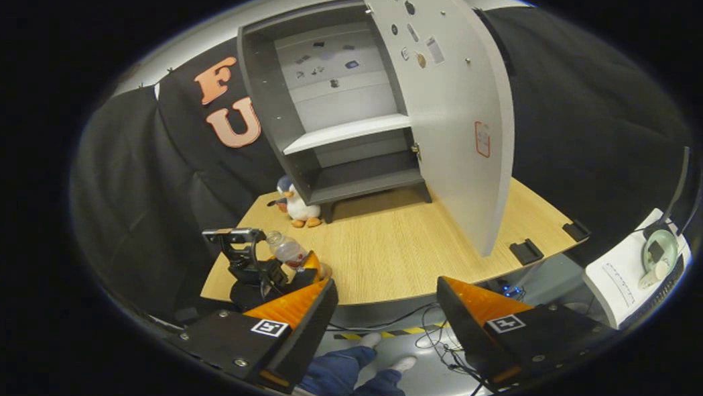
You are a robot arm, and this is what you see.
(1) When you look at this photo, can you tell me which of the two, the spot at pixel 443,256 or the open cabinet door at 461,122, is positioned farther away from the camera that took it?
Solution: the spot at pixel 443,256
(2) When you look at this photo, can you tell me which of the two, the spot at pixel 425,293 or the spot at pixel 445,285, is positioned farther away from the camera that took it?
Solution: the spot at pixel 425,293
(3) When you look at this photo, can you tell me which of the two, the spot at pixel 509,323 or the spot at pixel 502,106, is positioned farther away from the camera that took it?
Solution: the spot at pixel 502,106
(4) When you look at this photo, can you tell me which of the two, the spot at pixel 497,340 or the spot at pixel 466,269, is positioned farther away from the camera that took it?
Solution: the spot at pixel 466,269
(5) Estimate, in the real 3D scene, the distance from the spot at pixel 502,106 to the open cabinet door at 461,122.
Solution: 0.112 m
